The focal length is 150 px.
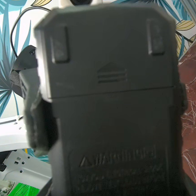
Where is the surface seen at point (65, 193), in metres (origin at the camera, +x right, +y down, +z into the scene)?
(-0.013, 0.036, 0.066)

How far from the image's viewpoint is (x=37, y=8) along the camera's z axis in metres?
0.590

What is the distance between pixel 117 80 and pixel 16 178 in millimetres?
447

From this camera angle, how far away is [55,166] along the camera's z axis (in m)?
0.068

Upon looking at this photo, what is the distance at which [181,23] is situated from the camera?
67.0 cm

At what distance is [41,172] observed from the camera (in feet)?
1.396

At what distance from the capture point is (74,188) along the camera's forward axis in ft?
0.215

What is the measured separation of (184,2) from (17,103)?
2.806 ft

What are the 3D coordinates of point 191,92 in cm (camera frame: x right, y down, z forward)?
(32.8, -1.9, 49.0)

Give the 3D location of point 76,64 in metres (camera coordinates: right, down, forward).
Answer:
(-0.008, -0.012, 0.060)

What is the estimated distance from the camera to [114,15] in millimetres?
57

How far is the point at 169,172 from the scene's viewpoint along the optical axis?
62mm

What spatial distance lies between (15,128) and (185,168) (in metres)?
0.403

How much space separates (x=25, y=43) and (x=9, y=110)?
288 millimetres

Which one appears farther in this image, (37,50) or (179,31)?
(179,31)

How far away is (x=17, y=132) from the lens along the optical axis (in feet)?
1.000

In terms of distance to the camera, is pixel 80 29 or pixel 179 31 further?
pixel 179 31

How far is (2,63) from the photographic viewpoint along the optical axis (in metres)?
0.653

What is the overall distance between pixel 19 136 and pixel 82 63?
0.291 m

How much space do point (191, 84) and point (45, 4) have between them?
0.603 meters
